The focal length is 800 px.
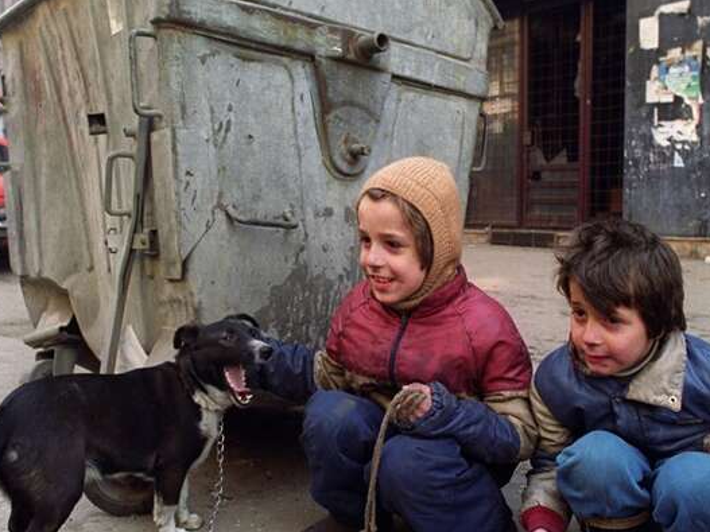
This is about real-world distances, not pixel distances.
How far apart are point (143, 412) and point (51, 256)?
1652mm

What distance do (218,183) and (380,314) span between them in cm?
74

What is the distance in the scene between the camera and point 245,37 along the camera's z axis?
2.58 metres

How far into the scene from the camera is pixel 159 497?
2321 mm

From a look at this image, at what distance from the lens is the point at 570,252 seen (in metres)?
1.94

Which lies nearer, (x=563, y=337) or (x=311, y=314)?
(x=311, y=314)

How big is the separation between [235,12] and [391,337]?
1156 mm

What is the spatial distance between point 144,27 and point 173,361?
1.02m

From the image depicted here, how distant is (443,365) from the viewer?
2.06m

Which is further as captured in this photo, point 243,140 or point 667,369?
point 243,140

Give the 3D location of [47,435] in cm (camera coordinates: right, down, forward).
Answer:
(-79, 44, 210)

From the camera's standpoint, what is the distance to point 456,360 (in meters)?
2.05

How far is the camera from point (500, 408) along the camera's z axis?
204 cm

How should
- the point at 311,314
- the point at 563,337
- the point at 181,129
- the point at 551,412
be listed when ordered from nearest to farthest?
the point at 551,412
the point at 181,129
the point at 311,314
the point at 563,337

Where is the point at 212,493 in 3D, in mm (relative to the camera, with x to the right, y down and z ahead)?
(-482, 773, 2738)

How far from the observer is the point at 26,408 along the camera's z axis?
7.02ft

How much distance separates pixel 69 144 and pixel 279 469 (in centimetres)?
159

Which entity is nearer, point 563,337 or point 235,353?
point 235,353

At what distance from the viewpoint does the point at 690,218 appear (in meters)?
9.14

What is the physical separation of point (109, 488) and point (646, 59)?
28.6ft

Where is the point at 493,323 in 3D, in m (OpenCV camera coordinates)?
(0.37, 0.15, 2.09)

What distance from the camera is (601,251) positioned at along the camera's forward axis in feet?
6.18

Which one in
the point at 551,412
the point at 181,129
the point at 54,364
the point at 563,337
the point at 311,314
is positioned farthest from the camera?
the point at 563,337
